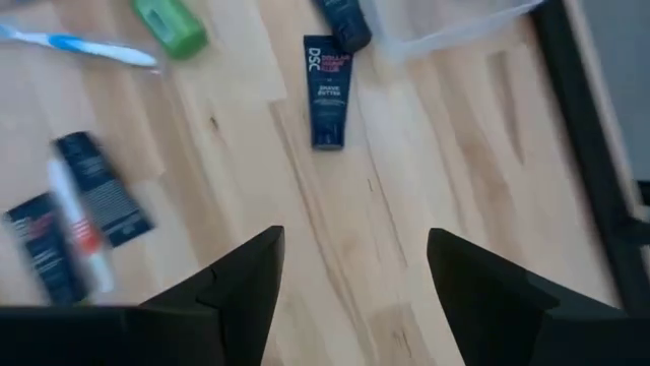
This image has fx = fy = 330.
From where the picture was taken, the surface at (388, 79) is about 295 mm away.
Looking at the surface at (170, 302) and the surface at (478, 79), what sits nearer the lens is the surface at (170, 302).
Between the surface at (277, 19) and the surface at (443, 264), the one that comes first in depth is the surface at (443, 264).
Measured from the camera, the surface at (418, 264) is 299 mm away.
A string stretched from the surface at (443, 264) to the surface at (209, 228) would measure 249 mm.
The estimated depth of the surface at (209, 228) from the camera is 299 mm.
The surface at (388, 79) and the surface at (478, 79) sit about 81 mm from each other.
